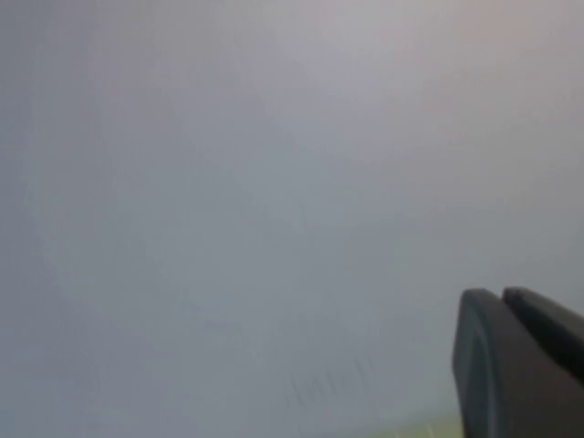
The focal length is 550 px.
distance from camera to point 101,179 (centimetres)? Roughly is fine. 75 cm
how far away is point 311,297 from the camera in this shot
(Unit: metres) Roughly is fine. 0.77 m
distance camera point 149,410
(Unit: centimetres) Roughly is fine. 83 cm
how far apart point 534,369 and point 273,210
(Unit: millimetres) 665 mm
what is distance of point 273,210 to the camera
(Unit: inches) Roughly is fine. 29 in
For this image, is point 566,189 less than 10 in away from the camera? no
